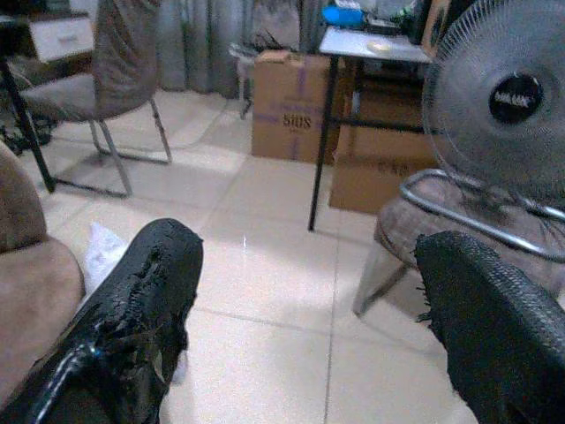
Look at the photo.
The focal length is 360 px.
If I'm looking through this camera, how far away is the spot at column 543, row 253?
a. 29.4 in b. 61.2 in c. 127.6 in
a. 29.4 in
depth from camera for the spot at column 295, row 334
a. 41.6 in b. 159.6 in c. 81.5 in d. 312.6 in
a. 41.6 in
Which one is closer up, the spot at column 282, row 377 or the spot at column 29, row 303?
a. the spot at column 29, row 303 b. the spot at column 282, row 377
a. the spot at column 29, row 303
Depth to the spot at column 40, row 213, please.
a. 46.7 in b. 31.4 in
b. 31.4 in
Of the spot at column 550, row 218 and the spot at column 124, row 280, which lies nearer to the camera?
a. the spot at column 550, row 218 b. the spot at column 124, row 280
b. the spot at column 124, row 280
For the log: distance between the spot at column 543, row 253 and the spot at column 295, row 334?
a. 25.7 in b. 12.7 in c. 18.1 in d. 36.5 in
a. 25.7 in
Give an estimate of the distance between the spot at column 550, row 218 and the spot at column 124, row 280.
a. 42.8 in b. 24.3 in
a. 42.8 in
